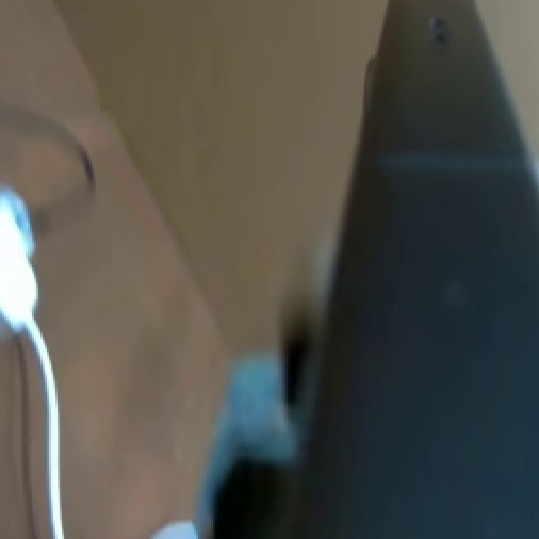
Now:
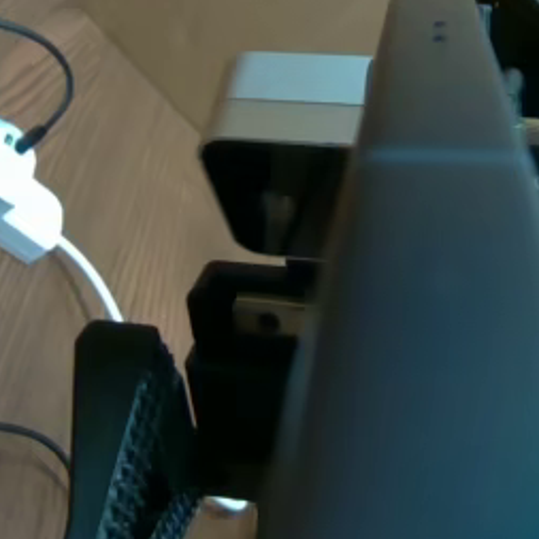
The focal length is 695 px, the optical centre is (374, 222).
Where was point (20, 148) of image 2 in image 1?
[20, 221]
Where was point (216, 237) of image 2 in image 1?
[165, 351]
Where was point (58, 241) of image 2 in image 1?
[25, 320]
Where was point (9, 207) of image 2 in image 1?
out of view
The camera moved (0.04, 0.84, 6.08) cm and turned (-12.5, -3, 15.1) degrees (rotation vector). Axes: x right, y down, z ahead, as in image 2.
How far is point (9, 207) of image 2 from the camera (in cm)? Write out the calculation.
Match in image 1: out of view, so can't triangulate
Estimated depth: about 46.2 cm
